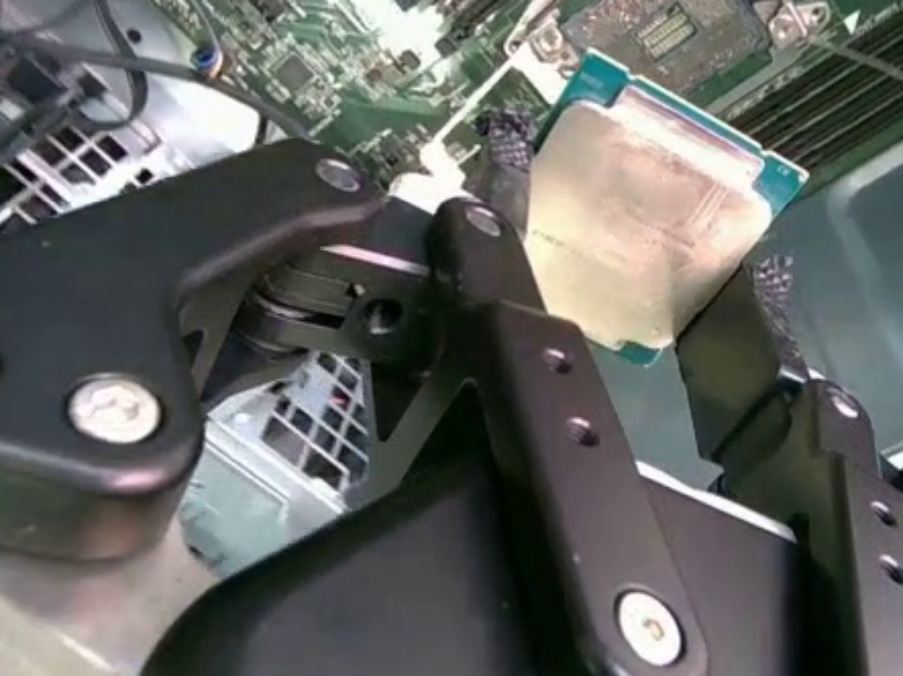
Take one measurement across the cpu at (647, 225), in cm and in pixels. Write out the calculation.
Real size ≈ 4.1 cm
Edges: (533, 158), (728, 273)
Size in pixels = √((728 - 533)² + (273 - 158)²) = 226 px
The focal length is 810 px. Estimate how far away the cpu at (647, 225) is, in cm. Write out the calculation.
Depth = focal length · real size / size in pixels = 810 · 4.1 / 226 = 14.7 cm
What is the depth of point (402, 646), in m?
0.058
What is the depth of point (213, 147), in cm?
34.2
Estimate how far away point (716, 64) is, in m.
0.298
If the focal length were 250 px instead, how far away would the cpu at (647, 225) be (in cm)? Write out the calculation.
Depth = focal length · real size / size in pixels = 250 · 4.1 / 226 = 4.5 cm
